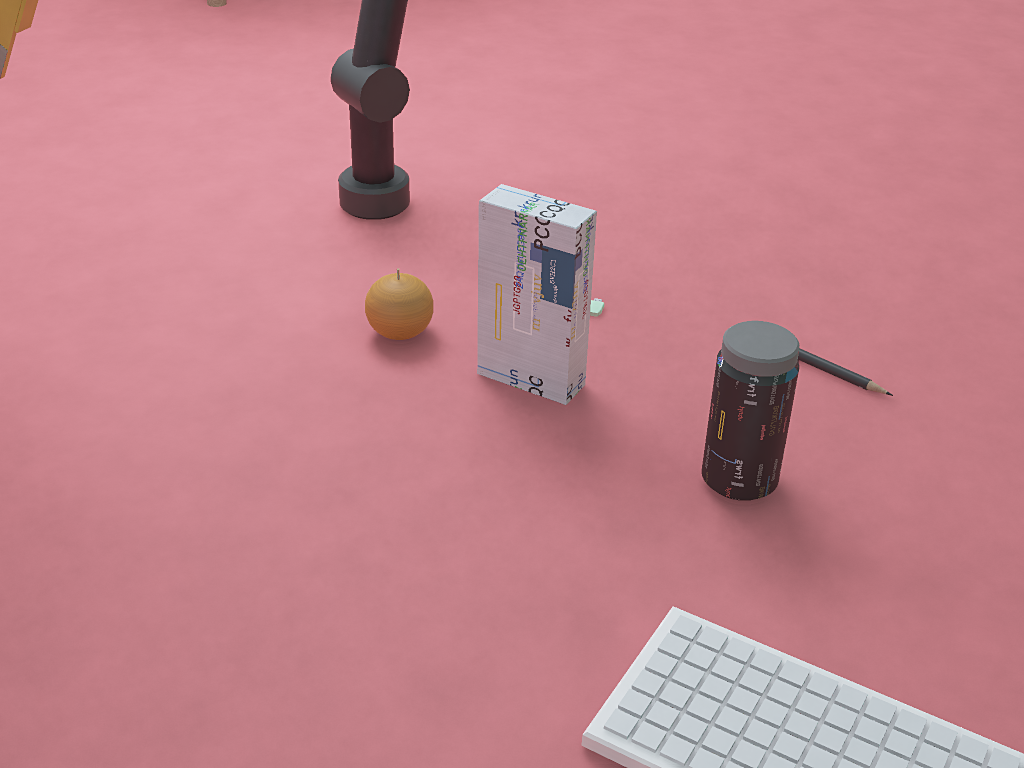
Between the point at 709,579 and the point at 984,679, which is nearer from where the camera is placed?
the point at 984,679

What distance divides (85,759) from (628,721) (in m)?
0.331

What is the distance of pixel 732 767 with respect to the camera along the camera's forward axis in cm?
77.1

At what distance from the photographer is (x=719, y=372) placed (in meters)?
0.949

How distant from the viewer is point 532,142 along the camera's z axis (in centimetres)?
152.2

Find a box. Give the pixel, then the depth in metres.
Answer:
(534, 291), 1.050 metres

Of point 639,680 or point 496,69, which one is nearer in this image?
point 639,680

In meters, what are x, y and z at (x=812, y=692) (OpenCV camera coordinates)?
(0.190, 0.195, 0.822)

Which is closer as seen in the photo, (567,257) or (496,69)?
(567,257)

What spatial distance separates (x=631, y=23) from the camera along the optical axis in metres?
1.860

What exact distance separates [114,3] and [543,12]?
621 millimetres

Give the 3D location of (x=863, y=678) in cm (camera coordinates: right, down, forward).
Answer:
(23.1, 19.4, 85.3)

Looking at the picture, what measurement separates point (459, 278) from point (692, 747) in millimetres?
600

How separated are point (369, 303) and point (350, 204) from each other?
0.784 ft

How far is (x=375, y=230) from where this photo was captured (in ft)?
4.391

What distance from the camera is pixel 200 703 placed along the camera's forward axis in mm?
823

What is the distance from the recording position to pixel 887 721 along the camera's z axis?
80.2cm

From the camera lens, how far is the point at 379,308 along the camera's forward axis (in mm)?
1138
